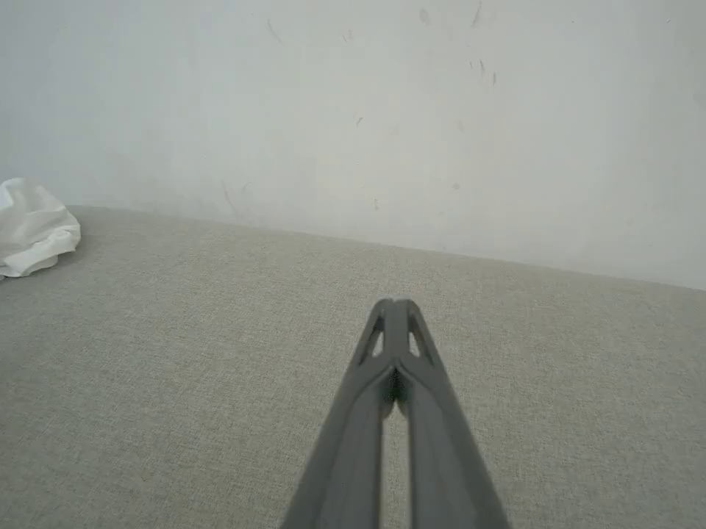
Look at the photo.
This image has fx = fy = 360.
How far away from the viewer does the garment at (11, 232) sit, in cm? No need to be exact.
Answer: About 41cm.
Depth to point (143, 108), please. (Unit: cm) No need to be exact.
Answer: That's 64cm.
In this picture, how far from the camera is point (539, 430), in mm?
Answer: Depth: 231mm.
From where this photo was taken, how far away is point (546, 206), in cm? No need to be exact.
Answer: Approximately 52cm.
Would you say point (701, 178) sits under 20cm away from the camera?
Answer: no
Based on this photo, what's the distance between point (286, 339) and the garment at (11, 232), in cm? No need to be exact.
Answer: Straight line: 32cm.
